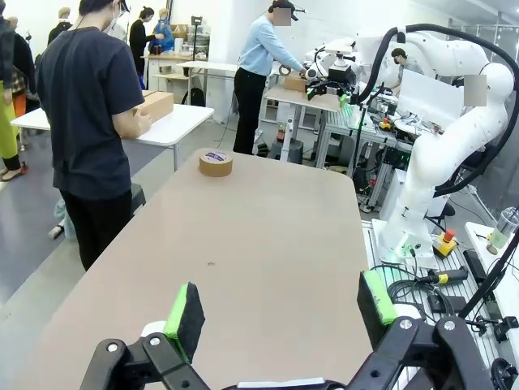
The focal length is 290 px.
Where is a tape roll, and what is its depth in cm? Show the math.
Position in the image: (215, 162)
Opposite edges: (199, 164), (232, 164)
Span in pixels = 232 - 199 = 33 px
Real span ≈ 10.3 cm
Depth = focal length * real span / span in pixels = 290 * 10.3 / 33 = 90.5 cm
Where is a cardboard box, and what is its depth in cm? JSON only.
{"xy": [157, 106], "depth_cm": 130.9}
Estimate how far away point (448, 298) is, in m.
0.731
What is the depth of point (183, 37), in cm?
408.3
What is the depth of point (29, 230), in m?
1.679
